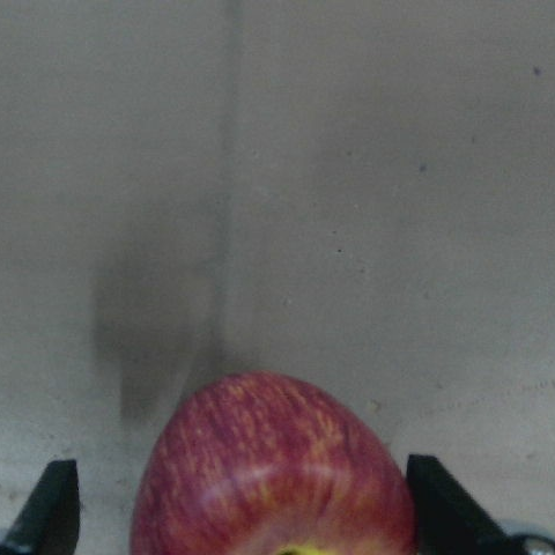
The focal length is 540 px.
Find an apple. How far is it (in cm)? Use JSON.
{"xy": [264, 467], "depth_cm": 11.1}
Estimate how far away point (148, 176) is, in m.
0.162
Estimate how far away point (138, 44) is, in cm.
16.0
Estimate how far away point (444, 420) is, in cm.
17.1
